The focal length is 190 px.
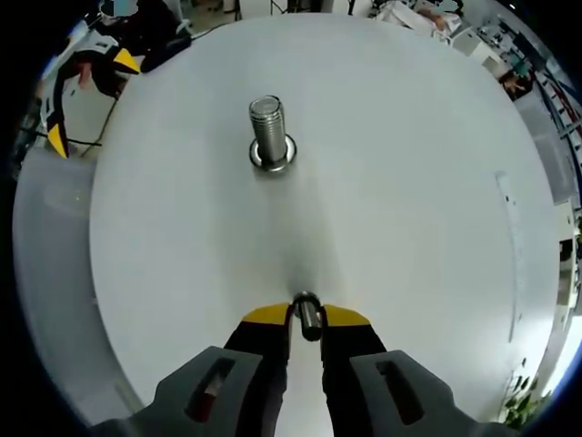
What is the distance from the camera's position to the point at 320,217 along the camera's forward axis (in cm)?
14.7

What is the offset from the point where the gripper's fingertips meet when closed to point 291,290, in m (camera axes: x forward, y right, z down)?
(0.012, -0.009, -0.012)

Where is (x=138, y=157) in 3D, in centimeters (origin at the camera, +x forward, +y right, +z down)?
(15.6, -18.1, -7.4)

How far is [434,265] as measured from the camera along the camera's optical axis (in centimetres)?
14.2

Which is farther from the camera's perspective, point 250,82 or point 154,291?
point 250,82

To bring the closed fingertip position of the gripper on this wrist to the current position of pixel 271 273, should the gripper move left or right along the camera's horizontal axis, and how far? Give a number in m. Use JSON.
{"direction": "left", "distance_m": 0.024}

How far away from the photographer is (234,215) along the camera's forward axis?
0.146 metres

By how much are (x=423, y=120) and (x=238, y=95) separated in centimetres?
21.2

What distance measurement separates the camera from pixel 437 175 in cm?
15.7

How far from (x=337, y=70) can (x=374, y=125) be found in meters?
0.094

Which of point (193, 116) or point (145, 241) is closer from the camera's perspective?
point (145, 241)

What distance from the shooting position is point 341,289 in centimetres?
13.8

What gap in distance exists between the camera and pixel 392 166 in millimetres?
157

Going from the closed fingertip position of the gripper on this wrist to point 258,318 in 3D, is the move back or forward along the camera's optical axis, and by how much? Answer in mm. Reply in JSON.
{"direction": "back", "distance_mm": 40}

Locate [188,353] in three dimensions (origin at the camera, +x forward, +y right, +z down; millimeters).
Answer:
(125, -99, 118)

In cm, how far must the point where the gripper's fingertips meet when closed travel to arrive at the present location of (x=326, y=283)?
2.7

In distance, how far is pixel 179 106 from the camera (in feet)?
0.548

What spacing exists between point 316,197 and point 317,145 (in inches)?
1.89

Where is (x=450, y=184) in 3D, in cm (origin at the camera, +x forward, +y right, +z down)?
(15.7, 16.3, -4.1)

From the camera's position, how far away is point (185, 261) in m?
0.139

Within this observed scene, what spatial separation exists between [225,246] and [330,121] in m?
0.144

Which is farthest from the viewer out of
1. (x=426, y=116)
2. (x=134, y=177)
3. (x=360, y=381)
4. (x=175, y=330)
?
(x=426, y=116)

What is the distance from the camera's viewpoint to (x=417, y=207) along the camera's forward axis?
0.495ft

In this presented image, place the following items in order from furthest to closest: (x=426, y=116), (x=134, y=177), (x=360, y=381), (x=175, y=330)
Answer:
(x=426, y=116) → (x=134, y=177) → (x=175, y=330) → (x=360, y=381)

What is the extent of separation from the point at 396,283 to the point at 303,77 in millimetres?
229

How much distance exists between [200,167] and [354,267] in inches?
6.10

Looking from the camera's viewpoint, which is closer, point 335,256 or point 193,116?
point 335,256
